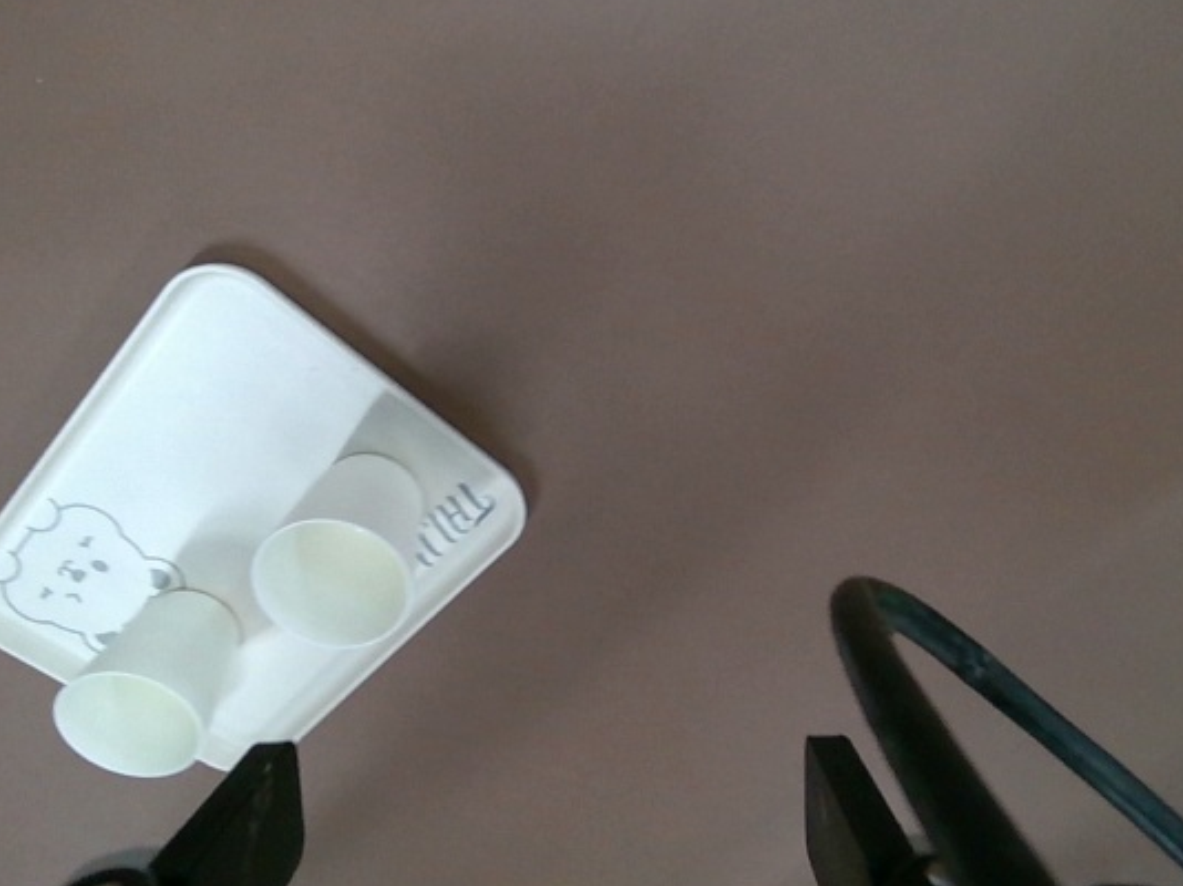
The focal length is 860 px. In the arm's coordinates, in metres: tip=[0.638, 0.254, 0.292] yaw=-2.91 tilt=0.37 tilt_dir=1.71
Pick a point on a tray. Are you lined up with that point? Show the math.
Tray: pixel (204, 410)
Where the gripper would land: (598, 281)
Offset right in the image ≈ -0.209 m
Offset up in the image ≈ -0.067 m
Image right, in the arm's axes = (cos(yaw), sin(yaw)) = (cos(-2.91), sin(-2.91)) = (-0.973, -0.230)
Image up, in the arm's axes = (-sin(yaw), cos(yaw)) = (0.230, -0.973)
Move = offset right × image right + offset up × image up = -0.209 × (-0.973, -0.230) + (-0.067) × (0.230, -0.973) = (0.188, 0.113) m
Goal = tip + move = (0.638, 0.254) + (0.188, 0.113) = (0.826, 0.367) m
Length of the move = √(0.188² + 0.113²) = 0.219 m
Lined up (within 0.02 m)? 0.219 ≥ 0.02, so no
